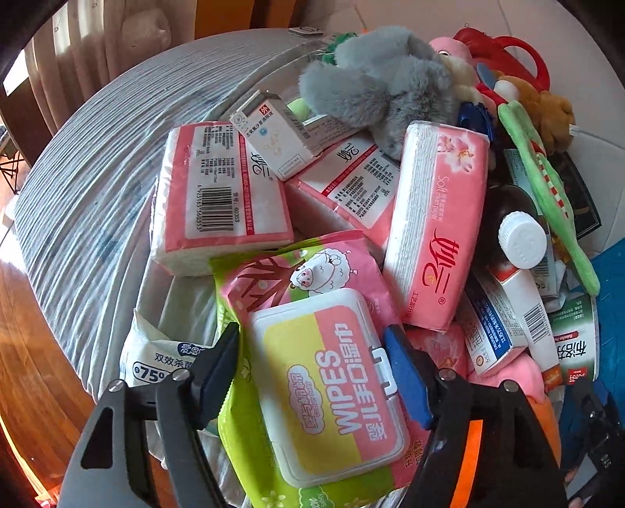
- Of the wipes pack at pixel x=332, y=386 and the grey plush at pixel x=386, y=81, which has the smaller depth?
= wipes pack
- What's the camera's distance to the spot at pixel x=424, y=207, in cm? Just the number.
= 11.3
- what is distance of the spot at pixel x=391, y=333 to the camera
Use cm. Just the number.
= 10.0
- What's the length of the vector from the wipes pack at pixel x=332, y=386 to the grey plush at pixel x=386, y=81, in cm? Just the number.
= 18.1
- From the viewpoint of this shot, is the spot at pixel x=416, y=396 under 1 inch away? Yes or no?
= no
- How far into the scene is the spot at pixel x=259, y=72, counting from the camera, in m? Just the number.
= 0.253
